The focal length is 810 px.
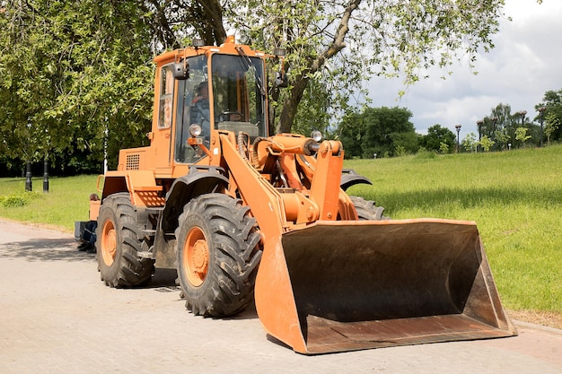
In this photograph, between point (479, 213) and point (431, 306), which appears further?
point (479, 213)

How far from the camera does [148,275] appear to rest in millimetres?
11375

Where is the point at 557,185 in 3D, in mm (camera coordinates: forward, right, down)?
(21172, 7237, -47)

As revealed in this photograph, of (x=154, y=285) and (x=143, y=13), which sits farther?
(x=143, y=13)

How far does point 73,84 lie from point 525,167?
20.9m

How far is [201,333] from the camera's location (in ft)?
27.2

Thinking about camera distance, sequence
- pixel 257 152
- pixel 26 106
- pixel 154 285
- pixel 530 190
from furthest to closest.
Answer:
pixel 530 190, pixel 26 106, pixel 154 285, pixel 257 152

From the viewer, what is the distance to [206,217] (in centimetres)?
893

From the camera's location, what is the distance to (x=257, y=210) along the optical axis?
883cm

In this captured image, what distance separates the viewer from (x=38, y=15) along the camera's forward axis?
47.8ft

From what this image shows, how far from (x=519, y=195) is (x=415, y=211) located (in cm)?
318

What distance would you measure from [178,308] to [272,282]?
238 cm

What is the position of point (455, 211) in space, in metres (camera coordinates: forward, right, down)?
(17.17, 3.70, 0.51)

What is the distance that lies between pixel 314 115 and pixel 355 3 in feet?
8.83

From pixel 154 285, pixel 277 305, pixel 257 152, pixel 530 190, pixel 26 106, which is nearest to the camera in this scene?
pixel 277 305

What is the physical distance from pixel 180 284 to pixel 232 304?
103 centimetres

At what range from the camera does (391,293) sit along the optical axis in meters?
8.63

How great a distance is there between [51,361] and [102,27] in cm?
870

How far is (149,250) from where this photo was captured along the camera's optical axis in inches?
438

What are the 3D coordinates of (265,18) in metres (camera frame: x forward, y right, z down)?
(15.66, -0.30, -3.26)

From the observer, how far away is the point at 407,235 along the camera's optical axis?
857cm

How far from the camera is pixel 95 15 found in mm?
14531

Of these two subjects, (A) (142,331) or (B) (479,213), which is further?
(B) (479,213)
